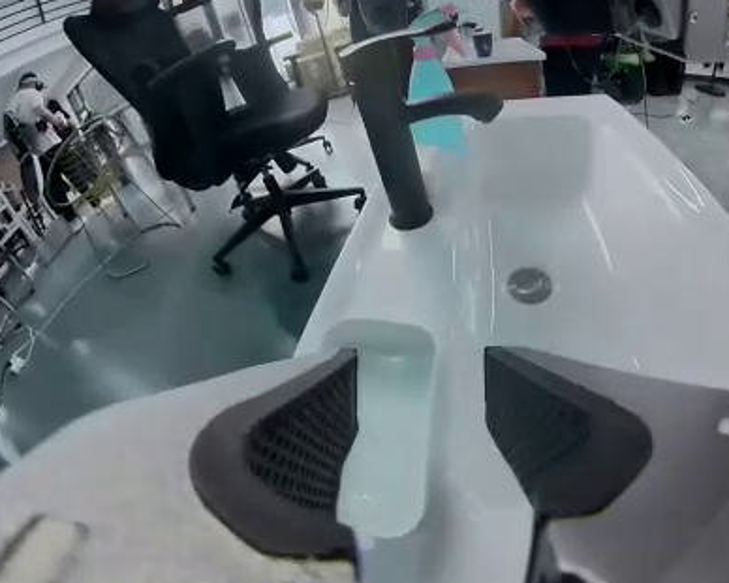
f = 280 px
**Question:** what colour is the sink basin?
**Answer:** white

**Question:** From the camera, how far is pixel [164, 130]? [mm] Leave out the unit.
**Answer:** 660

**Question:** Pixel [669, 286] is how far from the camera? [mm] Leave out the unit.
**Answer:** 199

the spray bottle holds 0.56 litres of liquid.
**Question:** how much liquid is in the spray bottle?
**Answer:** 0.56 litres

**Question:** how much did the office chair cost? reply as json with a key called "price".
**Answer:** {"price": "can't tell from the photo"}

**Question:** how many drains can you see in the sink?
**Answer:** just one

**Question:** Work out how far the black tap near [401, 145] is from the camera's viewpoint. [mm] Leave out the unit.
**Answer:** 221

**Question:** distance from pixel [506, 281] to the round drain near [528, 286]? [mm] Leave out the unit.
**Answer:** 31

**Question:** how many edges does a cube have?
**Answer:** twelve

